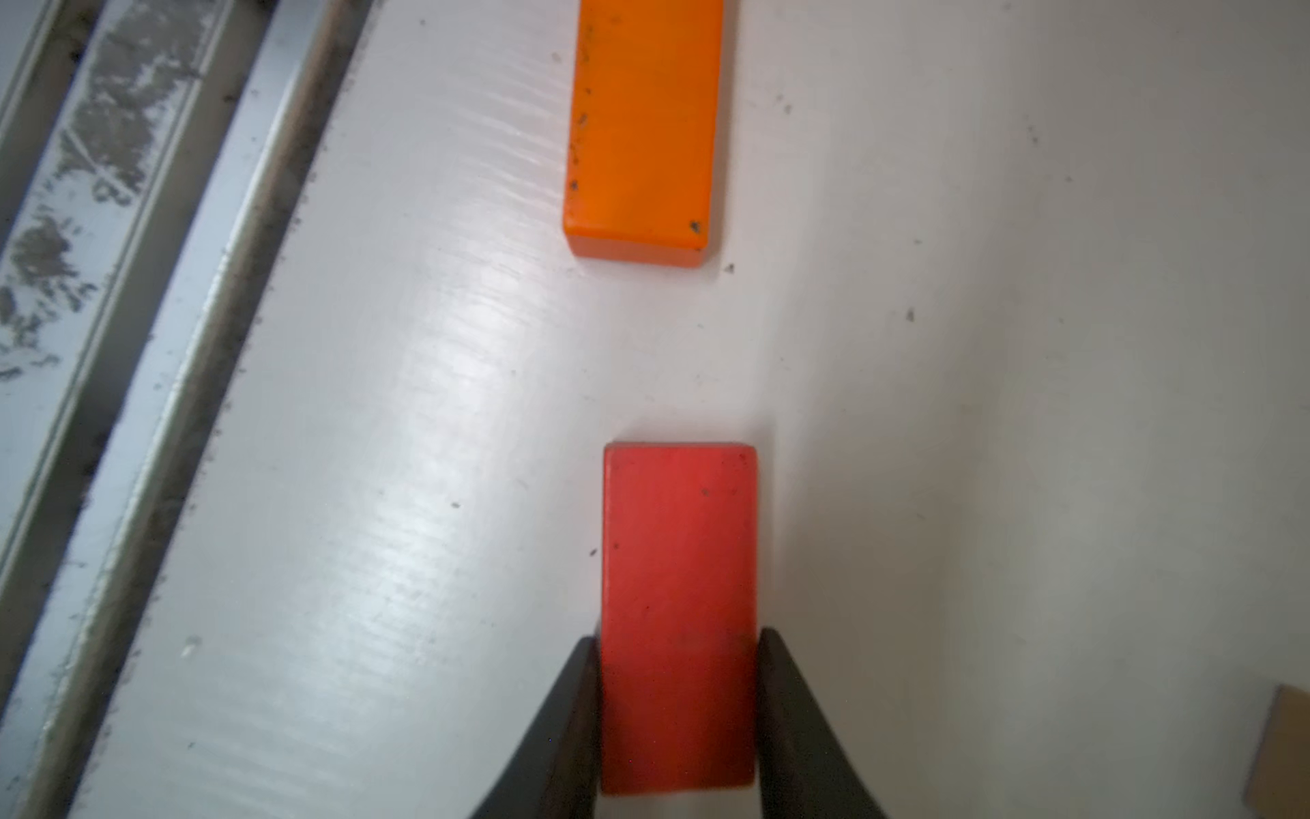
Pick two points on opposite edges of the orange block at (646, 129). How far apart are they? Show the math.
Physical size: about 2.9 cm
Opposite edges: (569, 124), (716, 134)
Apparent size = sqrt((716 - 569)^2 + (134 - 124)^2) = 147 px
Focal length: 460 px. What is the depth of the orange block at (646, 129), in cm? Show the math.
Depth = focal length * physical size / apparent size = 460 * 2.9 / 147 = 9.1 cm
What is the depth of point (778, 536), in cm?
10.3
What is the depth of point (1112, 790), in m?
0.109
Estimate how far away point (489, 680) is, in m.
0.095
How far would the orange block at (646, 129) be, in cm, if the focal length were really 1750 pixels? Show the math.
Depth = focal length * physical size / apparent size = 1750 * 2.9 / 147 = 34.5 cm
